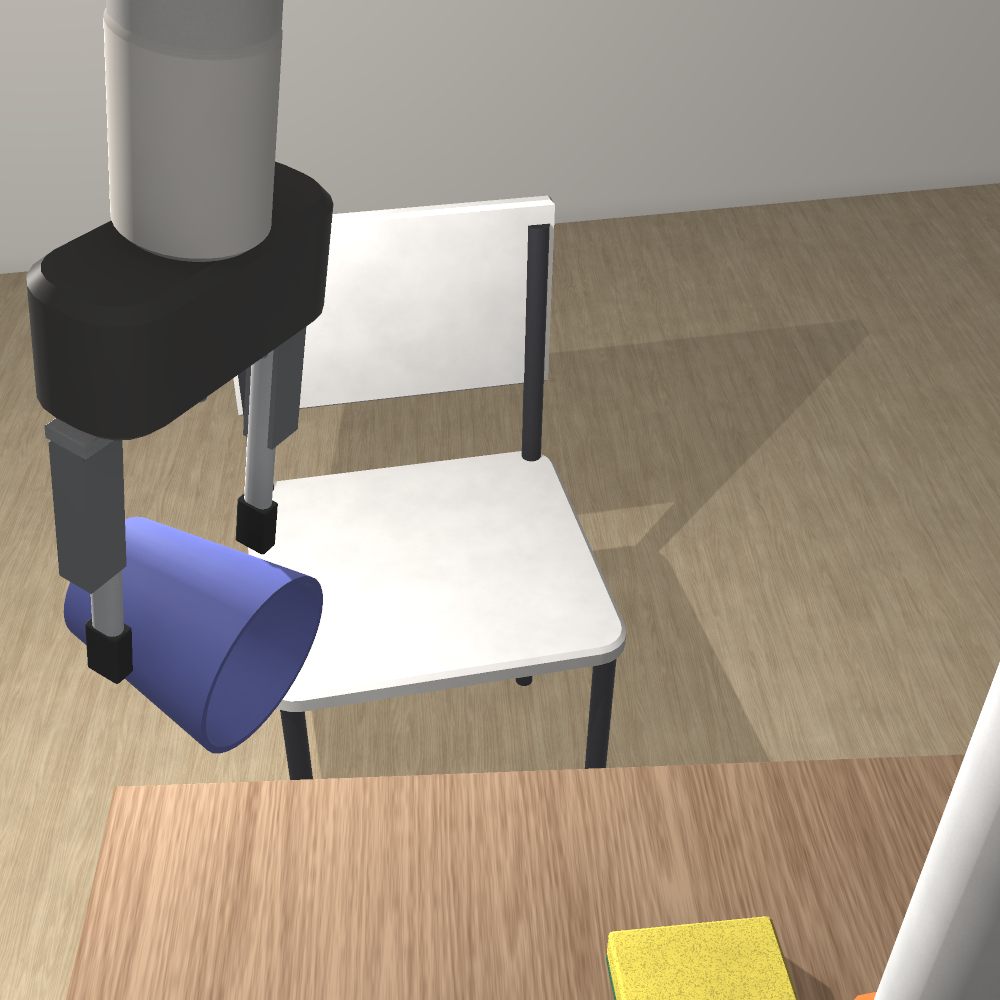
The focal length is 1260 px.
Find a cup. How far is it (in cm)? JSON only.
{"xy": [201, 626], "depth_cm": 49.2}
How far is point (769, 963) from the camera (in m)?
0.692
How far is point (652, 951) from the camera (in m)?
0.697
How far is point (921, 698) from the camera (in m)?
2.066
